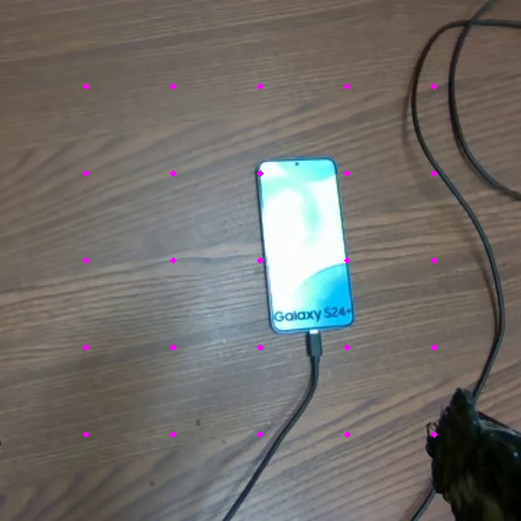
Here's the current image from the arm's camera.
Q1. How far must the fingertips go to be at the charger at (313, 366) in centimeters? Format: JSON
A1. {"result_cm": 33.5}

